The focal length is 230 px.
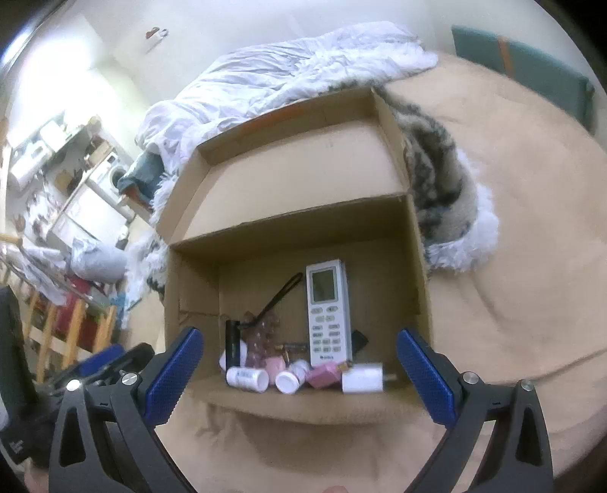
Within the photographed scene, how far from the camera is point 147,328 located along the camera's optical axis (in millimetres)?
1116

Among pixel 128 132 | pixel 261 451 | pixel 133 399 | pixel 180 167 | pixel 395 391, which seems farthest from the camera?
pixel 128 132

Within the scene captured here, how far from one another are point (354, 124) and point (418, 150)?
89 mm

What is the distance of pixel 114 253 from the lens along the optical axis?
149.6 centimetres

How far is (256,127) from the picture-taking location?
29.8cm

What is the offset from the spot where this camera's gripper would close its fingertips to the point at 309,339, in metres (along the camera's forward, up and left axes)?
(0.145, -0.057, -0.008)

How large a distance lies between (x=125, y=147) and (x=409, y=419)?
350.2cm

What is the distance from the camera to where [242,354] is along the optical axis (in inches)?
11.06

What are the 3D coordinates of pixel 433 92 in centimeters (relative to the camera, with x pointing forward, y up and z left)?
(51.8, 55.6, -42.6)

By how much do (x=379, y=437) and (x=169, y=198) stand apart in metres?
0.393

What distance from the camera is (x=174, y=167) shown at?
0.493 m

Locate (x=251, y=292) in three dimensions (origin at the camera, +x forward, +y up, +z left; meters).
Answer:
(0.319, -0.042, 0.071)

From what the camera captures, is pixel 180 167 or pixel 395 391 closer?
pixel 395 391

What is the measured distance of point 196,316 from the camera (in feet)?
0.953

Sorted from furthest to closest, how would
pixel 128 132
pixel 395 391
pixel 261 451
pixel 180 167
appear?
pixel 128 132 → pixel 180 167 → pixel 261 451 → pixel 395 391

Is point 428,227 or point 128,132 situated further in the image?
point 128,132

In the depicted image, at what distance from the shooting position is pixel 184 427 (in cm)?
26.6

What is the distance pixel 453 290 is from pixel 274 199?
0.234 m

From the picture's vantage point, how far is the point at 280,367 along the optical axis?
0.834ft

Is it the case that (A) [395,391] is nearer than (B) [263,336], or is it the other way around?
(A) [395,391]

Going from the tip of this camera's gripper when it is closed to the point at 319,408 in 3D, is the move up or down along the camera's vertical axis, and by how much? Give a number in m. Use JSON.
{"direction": "down", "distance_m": 0.096}

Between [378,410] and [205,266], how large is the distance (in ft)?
0.940

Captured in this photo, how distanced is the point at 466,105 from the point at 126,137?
3473 mm

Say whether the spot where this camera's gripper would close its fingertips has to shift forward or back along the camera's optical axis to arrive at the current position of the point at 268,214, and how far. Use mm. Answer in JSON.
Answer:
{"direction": "forward", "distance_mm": 84}

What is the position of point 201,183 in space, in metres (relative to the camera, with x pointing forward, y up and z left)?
(0.330, 0.125, 0.159)

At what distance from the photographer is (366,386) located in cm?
20.3

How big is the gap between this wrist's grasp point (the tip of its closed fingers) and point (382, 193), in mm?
124
